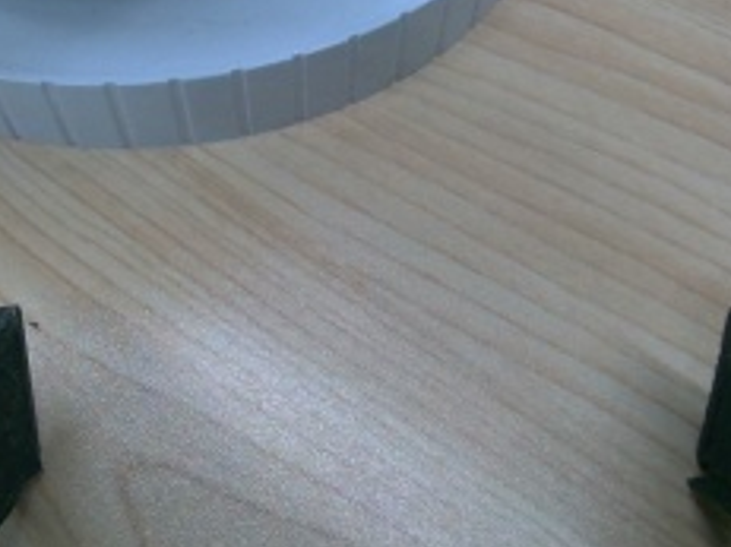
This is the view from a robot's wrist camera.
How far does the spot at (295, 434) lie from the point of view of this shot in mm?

96 mm

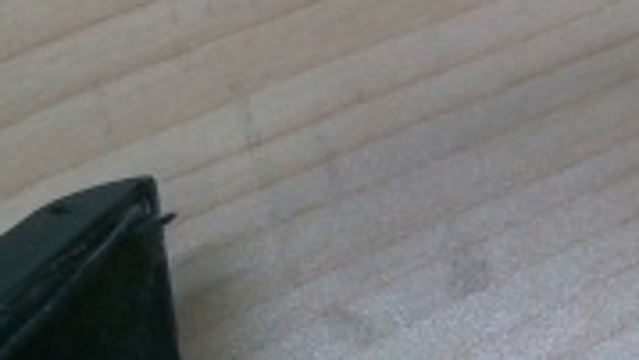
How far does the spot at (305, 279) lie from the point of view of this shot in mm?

102 mm

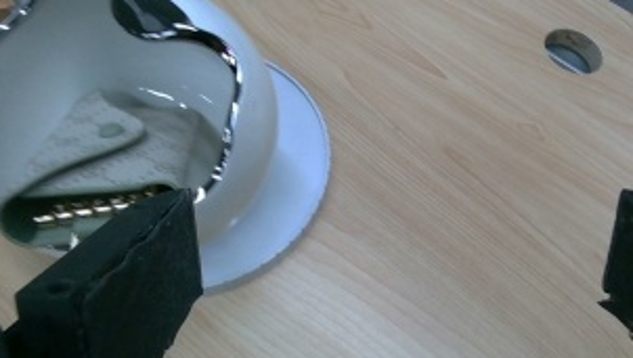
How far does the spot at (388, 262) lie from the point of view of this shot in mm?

265 mm

